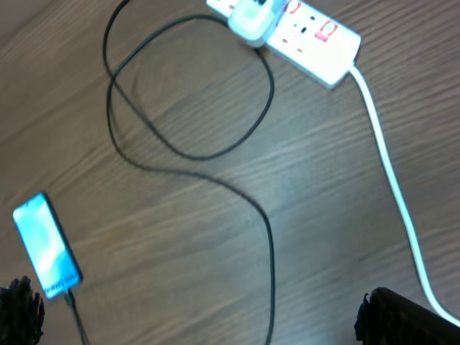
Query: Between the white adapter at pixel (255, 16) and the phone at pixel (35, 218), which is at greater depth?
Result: the phone
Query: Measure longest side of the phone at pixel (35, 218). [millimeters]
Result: 160 mm
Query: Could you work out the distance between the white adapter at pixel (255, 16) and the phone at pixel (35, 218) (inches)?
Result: 17.6 in
